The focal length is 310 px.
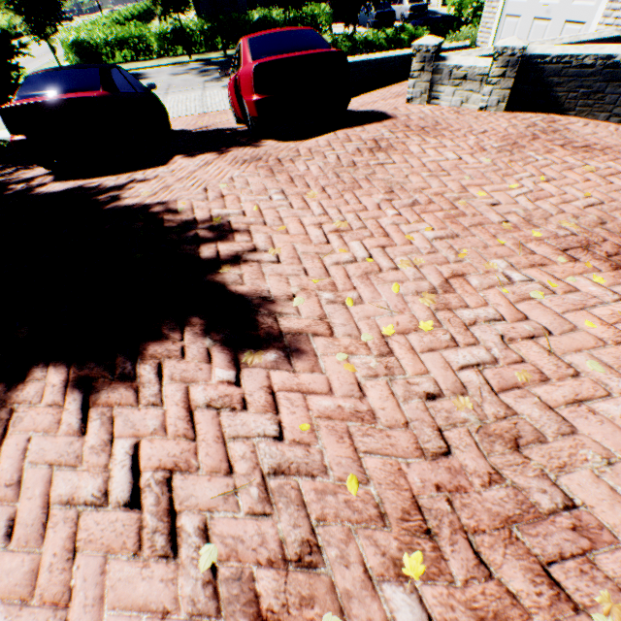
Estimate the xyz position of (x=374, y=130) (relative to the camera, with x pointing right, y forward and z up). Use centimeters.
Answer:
(106, 519, 301)

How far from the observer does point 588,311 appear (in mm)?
2322

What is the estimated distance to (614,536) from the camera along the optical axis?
56.9 inches

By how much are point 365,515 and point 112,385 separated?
1.85 metres

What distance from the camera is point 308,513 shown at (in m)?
1.57

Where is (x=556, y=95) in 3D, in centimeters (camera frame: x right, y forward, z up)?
(386, 487, 337)

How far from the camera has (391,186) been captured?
12.5ft

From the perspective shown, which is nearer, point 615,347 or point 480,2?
point 615,347

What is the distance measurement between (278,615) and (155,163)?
6.59 m

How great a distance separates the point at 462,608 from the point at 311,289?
209 cm

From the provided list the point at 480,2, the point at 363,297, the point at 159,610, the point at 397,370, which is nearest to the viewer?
the point at 159,610

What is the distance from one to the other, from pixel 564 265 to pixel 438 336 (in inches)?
56.6

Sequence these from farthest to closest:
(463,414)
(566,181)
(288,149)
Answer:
(288,149) > (566,181) > (463,414)

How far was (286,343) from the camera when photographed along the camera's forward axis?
2314 millimetres

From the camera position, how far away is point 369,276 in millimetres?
2746

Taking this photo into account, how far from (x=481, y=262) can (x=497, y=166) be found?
205cm

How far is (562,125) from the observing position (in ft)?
15.4

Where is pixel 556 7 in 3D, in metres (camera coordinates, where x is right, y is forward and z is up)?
(6.12, 7.73, 7.55)

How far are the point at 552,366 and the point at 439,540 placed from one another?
1.34 meters

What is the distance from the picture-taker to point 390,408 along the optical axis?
6.27 ft

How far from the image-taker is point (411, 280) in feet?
8.73

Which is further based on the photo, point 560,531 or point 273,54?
point 273,54

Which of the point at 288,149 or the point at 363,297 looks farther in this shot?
the point at 288,149
